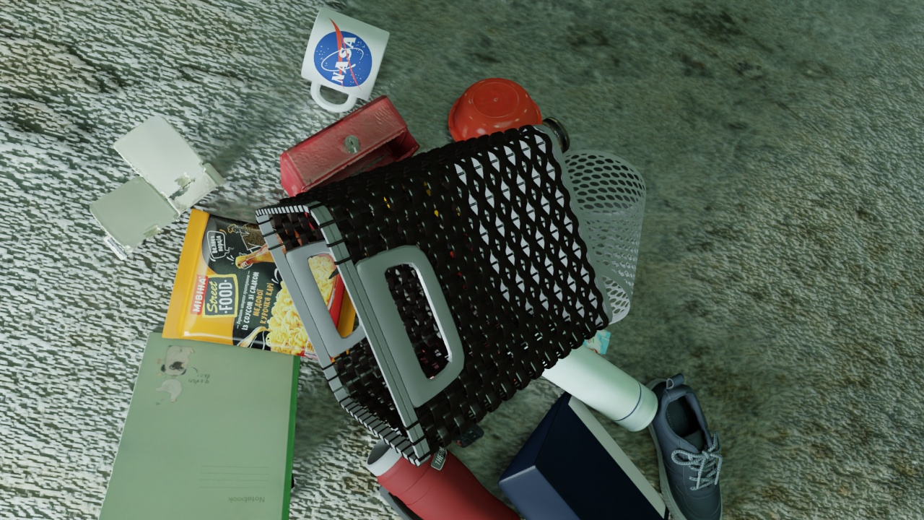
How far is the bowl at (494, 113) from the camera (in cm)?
89.9
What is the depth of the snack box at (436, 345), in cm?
86.4
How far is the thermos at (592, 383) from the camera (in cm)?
88.6
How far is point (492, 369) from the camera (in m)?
0.869
